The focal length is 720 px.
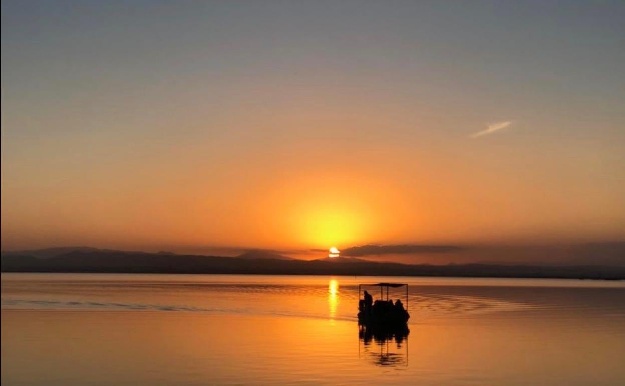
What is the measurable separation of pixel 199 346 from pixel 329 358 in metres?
9.78

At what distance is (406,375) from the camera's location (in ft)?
109

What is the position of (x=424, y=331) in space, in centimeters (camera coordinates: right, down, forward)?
(833, 1027, 5312)

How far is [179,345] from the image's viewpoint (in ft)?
144

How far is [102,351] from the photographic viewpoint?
40719mm

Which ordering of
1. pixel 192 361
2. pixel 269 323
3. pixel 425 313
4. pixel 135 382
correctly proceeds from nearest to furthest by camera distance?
pixel 135 382 → pixel 192 361 → pixel 269 323 → pixel 425 313

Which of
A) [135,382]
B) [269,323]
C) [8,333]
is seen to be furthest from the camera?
[269,323]

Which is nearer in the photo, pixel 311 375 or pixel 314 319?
pixel 311 375

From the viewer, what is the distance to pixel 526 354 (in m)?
41.2

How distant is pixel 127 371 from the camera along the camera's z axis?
34125 mm

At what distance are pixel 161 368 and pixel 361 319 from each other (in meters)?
26.4

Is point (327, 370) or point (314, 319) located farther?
point (314, 319)

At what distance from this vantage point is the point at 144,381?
102ft

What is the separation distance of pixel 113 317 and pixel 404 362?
34.9 m

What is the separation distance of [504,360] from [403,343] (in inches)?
354

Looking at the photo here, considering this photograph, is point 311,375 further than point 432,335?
No

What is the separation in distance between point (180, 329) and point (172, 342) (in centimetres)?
879

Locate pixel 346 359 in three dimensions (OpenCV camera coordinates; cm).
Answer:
(175, 864, 3719)

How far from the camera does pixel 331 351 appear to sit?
4009 cm

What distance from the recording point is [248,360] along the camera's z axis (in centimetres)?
3731

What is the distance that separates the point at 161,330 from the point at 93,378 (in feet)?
71.1

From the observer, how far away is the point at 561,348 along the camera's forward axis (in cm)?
4378

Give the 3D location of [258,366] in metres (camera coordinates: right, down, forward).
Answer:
(-2.64, 8.41, 34.84)
